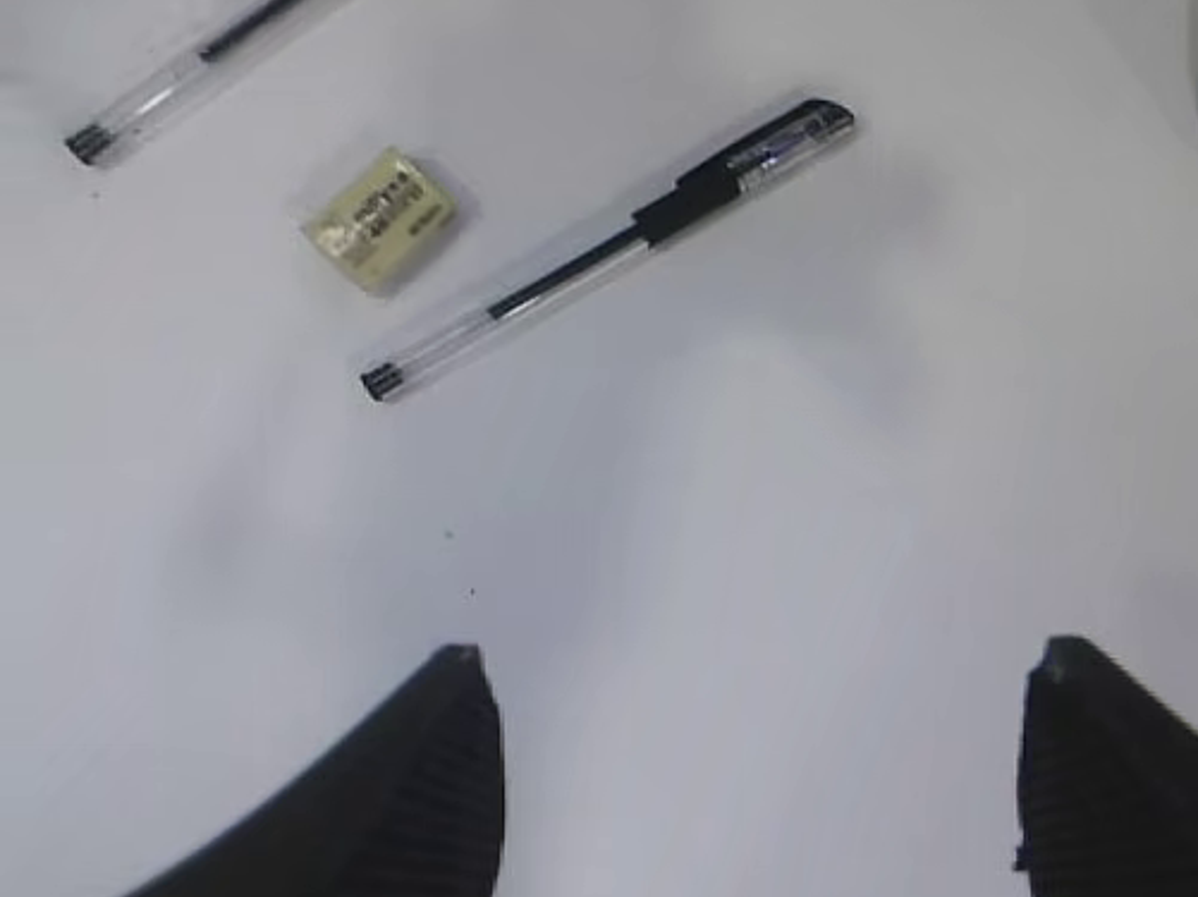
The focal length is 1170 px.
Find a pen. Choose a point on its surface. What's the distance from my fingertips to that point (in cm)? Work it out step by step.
Where the fingertips would meet: pixel (758, 674), depth ≈ 12.1 cm
Pen: pixel (821, 125), depth ≈ 32.6 cm
Forward = object depth − fingertip depth = 32.6 − 12.1 = 20.5 cm
Right of the fingertips ≈ 1.5 cm
Down from the fingertips ≈ -11.0 cm
Straight-line distance = √(forward² + right² + down²) = √(20.5² + 1.5² + (-11.0)²) = 23.3 cm
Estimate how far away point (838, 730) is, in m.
0.322
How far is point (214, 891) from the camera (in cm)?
7.5
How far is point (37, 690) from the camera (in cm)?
29.2
